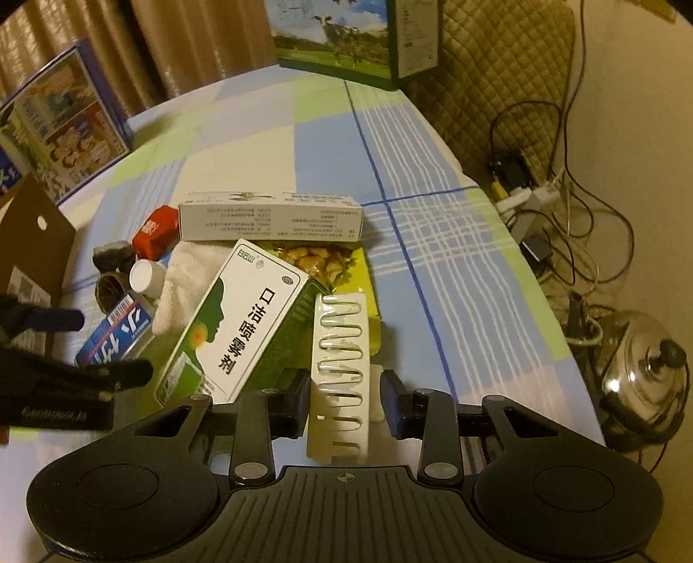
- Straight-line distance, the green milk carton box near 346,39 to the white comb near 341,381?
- Around 45.6 cm.
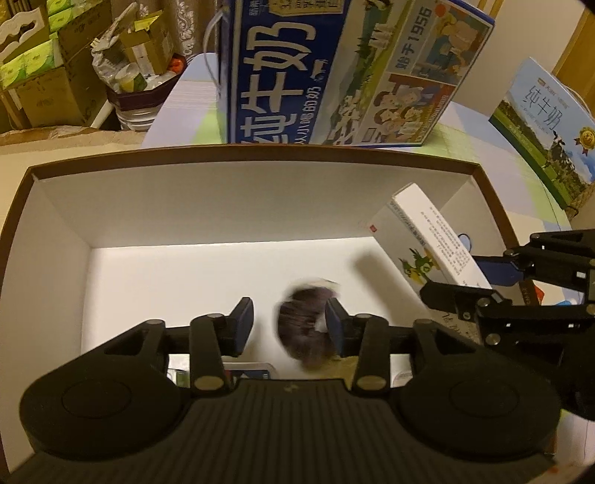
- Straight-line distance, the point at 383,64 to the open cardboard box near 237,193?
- Around 19.0 cm.
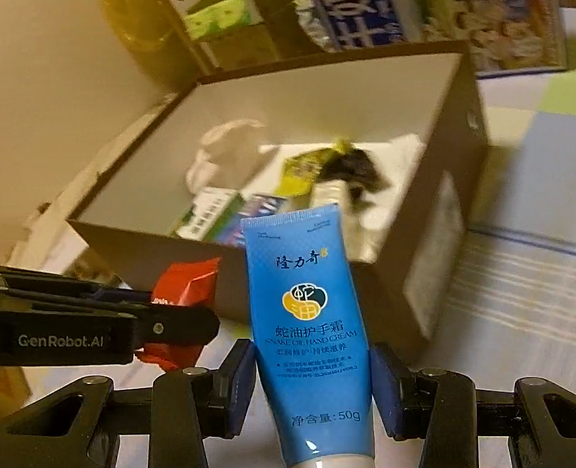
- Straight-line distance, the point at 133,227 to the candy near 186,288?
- Around 29.6 cm.
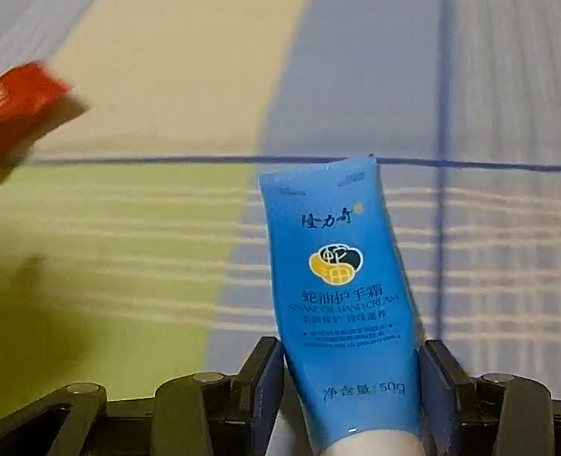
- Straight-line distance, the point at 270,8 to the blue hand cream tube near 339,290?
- Around 20.0 cm.
